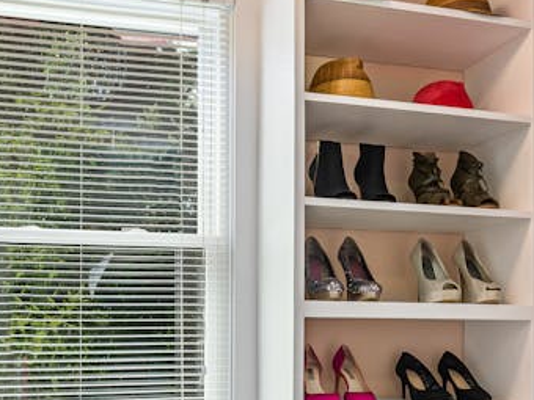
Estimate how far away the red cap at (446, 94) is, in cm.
193.7
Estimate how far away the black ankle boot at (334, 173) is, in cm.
194.8
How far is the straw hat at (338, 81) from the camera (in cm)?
186.4
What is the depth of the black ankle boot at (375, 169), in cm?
201.0
